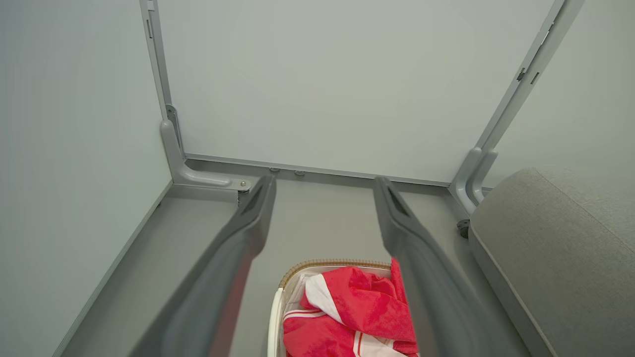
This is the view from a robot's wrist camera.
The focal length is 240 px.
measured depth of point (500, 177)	900 millimeters
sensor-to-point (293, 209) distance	790 millimeters
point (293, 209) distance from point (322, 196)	126 millimeters
